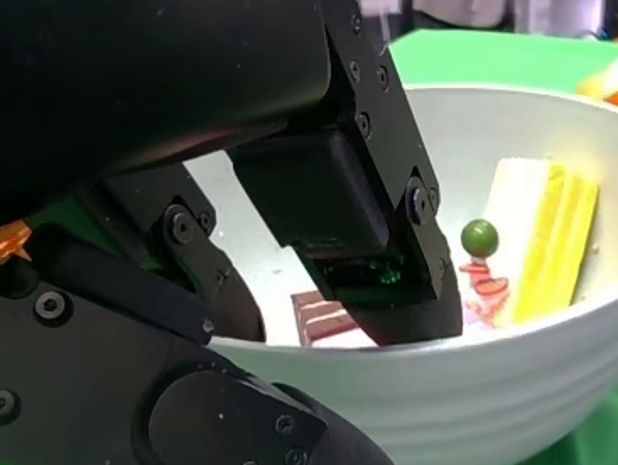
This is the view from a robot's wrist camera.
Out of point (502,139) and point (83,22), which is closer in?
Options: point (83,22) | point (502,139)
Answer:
point (83,22)
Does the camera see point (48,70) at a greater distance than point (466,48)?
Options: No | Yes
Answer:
No
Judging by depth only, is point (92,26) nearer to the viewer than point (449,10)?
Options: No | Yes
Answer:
Yes
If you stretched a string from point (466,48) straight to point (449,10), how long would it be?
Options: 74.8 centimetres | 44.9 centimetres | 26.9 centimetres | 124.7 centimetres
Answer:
124.7 centimetres
